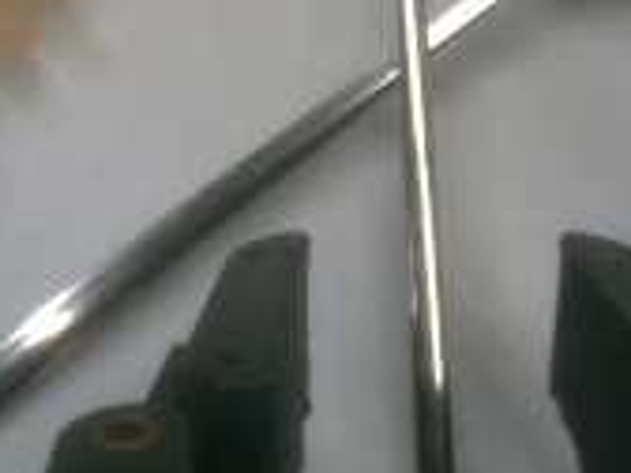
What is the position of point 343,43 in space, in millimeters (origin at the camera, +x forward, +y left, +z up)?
(151, -5, 36)

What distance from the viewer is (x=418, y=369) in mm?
132

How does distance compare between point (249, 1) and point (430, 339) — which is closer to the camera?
point (430, 339)

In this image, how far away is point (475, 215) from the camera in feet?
0.453

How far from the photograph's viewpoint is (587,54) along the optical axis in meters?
0.144

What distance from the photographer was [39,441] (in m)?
0.137

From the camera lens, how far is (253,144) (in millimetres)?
147

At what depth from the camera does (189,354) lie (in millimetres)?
78

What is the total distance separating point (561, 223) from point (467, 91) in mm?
29

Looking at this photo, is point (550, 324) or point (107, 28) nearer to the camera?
point (550, 324)

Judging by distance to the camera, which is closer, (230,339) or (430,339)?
(230,339)

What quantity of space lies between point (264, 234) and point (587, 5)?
2.83 inches

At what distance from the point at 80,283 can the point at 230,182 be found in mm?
31

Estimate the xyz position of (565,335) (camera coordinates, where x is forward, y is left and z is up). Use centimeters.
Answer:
(9.5, -3.0, -1.2)

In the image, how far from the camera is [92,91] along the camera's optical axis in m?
0.154

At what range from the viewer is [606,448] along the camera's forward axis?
0.083m

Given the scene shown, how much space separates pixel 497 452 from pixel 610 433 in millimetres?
47
